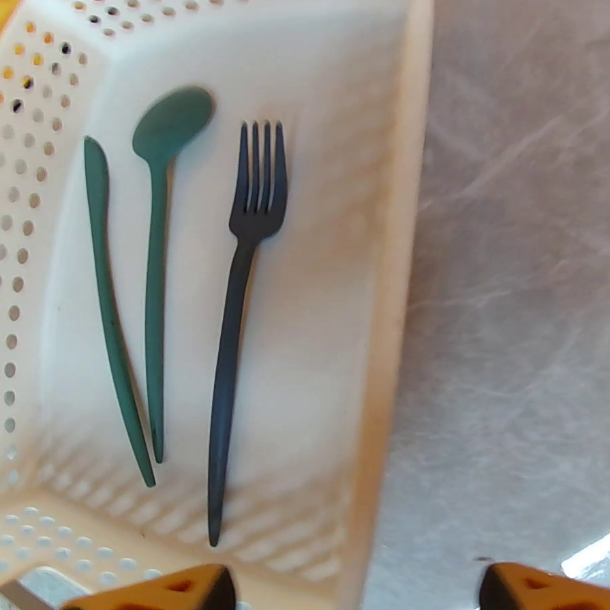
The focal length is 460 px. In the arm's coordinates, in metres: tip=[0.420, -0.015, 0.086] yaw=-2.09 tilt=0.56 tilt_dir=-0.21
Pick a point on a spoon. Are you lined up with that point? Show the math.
Spoon: pixel (180, 116)
Spot straight below the gripper: (395, 487)
Gap right in the picture: about -0.093 m
Gap up in the picture: about 0.161 m
Picture right, in the arm's axes = (cos(yaw), sin(yaw)) = (cos(-2.09), sin(-2.09)) = (-0.496, -0.868)
Picture up, in the arm's axes = (-sin(yaw), cos(yaw)) = (0.868, -0.496)
Move = gap right * picture right + gap up * picture up = -0.093 * (-0.496, -0.868) + 0.161 * (0.868, -0.496) = (0.186, 0.001) m
Target = tip + move = (0.420, -0.015) + (0.186, 0.001) = (0.606, -0.014) m
Length of the move = sqrt(0.186^2 + 0.001^2) = 0.186 m
Lined up (within 0.02 m)? 0.186 >= 0.02, so no
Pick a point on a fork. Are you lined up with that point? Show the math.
Fork: pixel (262, 179)
Spot straight below the gripper: (395, 487)
Gap right in the picture: about -0.051 m
Gap up in the picture: about 0.122 m
Picture right, in the arm's axes = (cos(yaw), sin(yaw)) = (cos(-2.09), sin(-2.09)) = (-0.496, -0.868)
Picture up, in the arm's axes = (-sin(yaw), cos(yaw)) = (0.868, -0.496)
Move = gap right * picture right + gap up * picture up = -0.051 * (-0.496, -0.868) + 0.122 * (0.868, -0.496) = (0.131, -0.016) m
Target = tip + move = (0.420, -0.015) + (0.131, -0.016) = (0.551, -0.031) m
Length of the move = sqrt(0.131^2 + (-0.016)^2) = 0.132 m
Lined up (within 0.02 m)? 0.132 >= 0.02, so no
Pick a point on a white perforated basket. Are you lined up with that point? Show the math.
White perforated basket: pixel (31, 472)
Spot straight below the gripper: (395, 487)
Gap right in the picture: about -0.203 m
Gap up in the picture: about -0.015 m (measured in the arm's xy plane; from this camera angle, the point appears above the landing spot)
Picture right, in the arm's axes = (cos(yaw), sin(yaw)) = (cos(-2.09), sin(-2.09)) = (-0.496, -0.868)
Picture up, in the arm's axes = (-sin(yaw), cos(yaw)) = (0.868, -0.496)
Move = gap right * picture right + gap up * picture up = -0.203 * (-0.496, -0.868) + (-0.015) * (0.868, -0.496) = (0.088, 0.184) m
Target = tip + move = (0.420, -0.015) + (0.088, 0.184) = (0.508, 0.169) m
Length of the move = sqrt(0.088^2 + 0.184^2) = 0.204 m
Lined up (within 0.02 m)? 0.204 >= 0.02, so no
